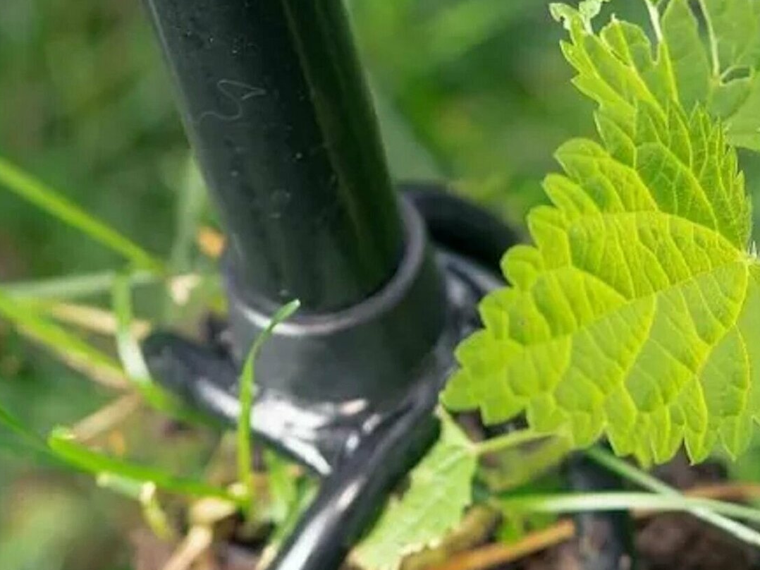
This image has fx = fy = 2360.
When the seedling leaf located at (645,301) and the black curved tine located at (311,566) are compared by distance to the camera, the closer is the seedling leaf.
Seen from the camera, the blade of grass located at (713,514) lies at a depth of 39.3 centimeters.
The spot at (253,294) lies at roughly 37.7 centimeters from the camera.
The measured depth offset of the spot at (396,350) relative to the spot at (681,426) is 5.6 centimeters.
